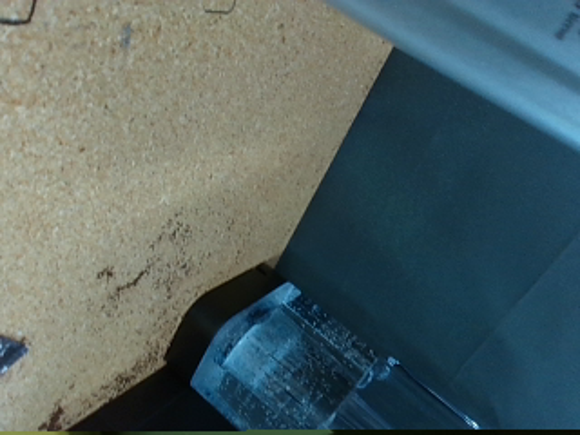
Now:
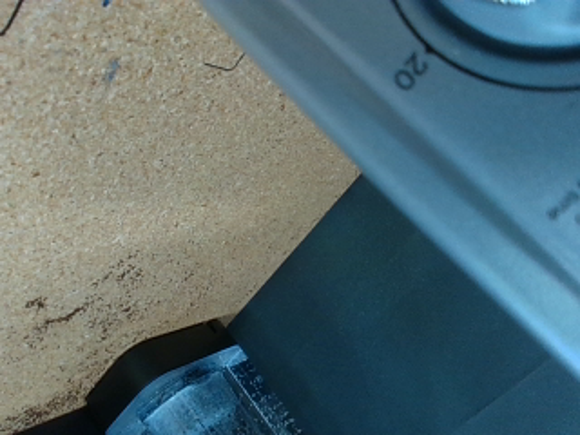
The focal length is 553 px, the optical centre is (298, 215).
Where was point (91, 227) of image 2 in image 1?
[138, 192]
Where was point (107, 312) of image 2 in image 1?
[168, 271]
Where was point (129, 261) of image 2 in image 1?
[177, 219]
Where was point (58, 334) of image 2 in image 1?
[130, 299]
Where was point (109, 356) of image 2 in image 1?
[177, 313]
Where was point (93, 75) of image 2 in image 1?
[111, 44]
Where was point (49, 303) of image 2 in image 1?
[117, 271]
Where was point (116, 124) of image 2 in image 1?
[140, 87]
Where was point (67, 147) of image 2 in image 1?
[103, 118]
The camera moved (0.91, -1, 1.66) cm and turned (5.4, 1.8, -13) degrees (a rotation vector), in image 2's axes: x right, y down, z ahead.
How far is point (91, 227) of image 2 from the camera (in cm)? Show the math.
In image 1: (138, 192)
Lens distortion: small
Corrected for the turn = (138, 192) rotated by (-5.4, -1.8, 13) degrees = (123, 206)
Parallax in x = 123 - 91 = 32 px
Pixels from centre = 123 - 298 = -175 px
Depth = (focal length * move right - pixels from centre * move ahead) / parallax = (553 * 0.91 - (-175) * 1.66) / 32 = (503.23 - (-290.5)) / 32 = 793.73 / 32 = 24.8 cm
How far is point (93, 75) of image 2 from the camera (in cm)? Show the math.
In image 1: (111, 44)
Lens distortion: small
Corrected for the turn = (111, 44) rotated by (-5.4, -1.8, 13) degrees = (134, 59)
Parallax in x = 134 - 93 = 41 px
Pixels from centre = 134 - 298 = -164 px
Depth = (focal length * move right - pixels from centre * move ahead) / parallax = (553 * 0.91 - (-164) * 1.66) / 41 = (503.23 - (-272.24)) / 41 = 775.47 / 41 = 18.9 cm
